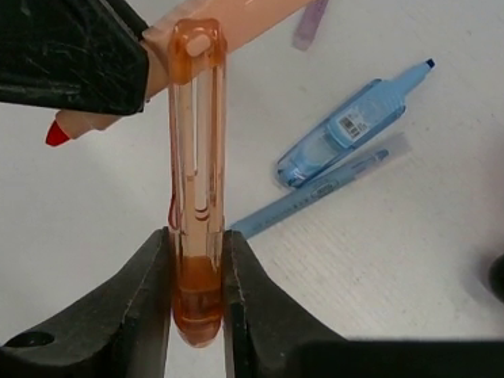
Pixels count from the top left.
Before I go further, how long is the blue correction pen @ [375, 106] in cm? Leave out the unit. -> 11.9
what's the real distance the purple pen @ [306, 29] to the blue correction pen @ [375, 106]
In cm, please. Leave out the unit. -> 6.6
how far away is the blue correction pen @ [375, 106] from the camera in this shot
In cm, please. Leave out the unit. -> 30.7
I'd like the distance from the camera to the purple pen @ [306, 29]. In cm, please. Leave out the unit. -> 32.7
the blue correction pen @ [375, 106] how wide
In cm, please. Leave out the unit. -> 2.5
